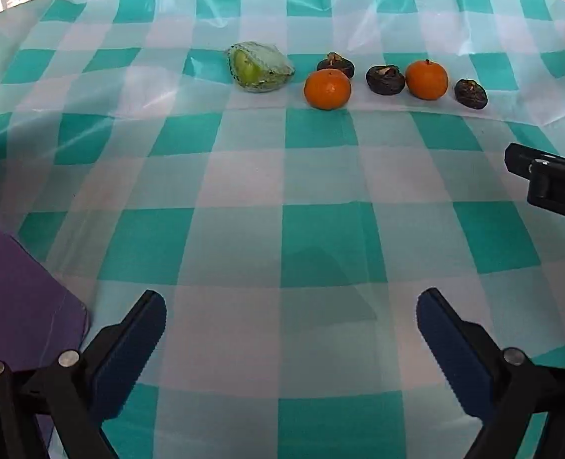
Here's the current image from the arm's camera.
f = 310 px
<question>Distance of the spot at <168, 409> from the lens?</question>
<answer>Depth: 12.0 centimetres.</answer>
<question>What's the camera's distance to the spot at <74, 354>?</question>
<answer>The depth is 6.5 centimetres.</answer>
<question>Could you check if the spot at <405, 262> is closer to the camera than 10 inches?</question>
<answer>yes</answer>
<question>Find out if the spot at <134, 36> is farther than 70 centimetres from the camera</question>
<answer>no</answer>
